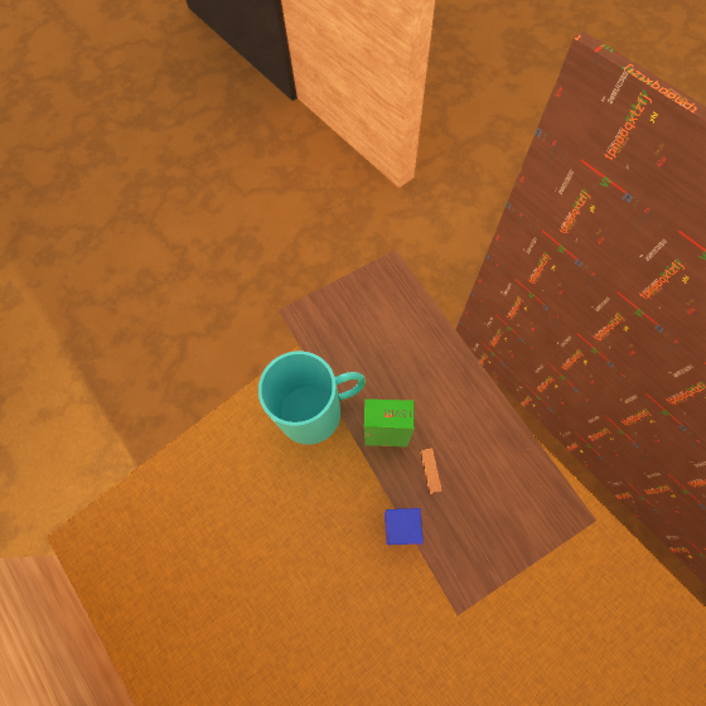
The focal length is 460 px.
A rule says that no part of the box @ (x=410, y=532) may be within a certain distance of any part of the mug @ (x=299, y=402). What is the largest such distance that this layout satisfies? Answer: 0.13 m
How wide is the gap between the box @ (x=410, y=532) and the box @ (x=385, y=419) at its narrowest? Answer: 0.09 m
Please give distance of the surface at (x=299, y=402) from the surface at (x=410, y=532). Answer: 0.26 m
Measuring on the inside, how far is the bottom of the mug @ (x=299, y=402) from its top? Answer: 0.13 m
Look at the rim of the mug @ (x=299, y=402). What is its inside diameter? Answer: 0.09 m
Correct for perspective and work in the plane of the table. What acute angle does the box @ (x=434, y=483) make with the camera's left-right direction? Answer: 81°
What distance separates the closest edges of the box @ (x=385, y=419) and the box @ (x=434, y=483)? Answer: 0.02 m
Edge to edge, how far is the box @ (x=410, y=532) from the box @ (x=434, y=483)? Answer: 0.03 m
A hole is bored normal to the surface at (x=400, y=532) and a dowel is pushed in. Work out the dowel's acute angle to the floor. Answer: 90°
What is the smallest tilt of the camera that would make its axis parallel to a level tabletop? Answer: 68°
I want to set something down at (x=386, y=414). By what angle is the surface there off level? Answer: 0°
